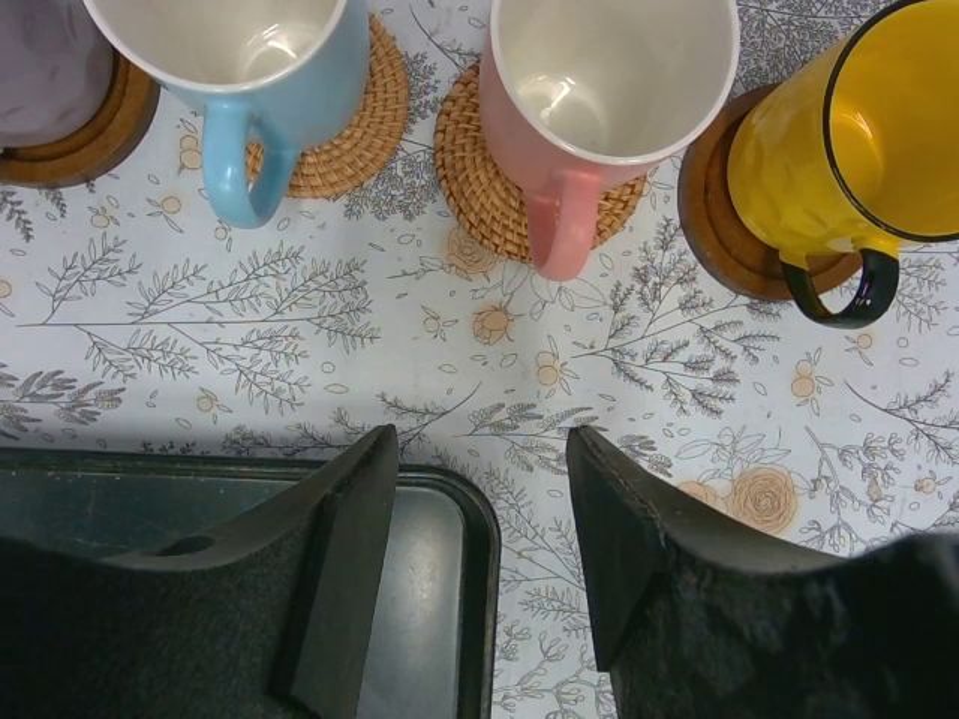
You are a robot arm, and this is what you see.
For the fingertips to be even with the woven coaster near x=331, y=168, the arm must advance 6.6 in.
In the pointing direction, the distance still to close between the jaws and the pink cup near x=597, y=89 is 7.6 in.
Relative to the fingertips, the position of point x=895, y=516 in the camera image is lower.
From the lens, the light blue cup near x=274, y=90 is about 7.2 in away.
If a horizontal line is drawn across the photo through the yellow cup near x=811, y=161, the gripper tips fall below it.
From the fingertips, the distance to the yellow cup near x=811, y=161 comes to 6.7 in.
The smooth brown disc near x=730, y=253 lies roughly 8.0 in from the fingertips.
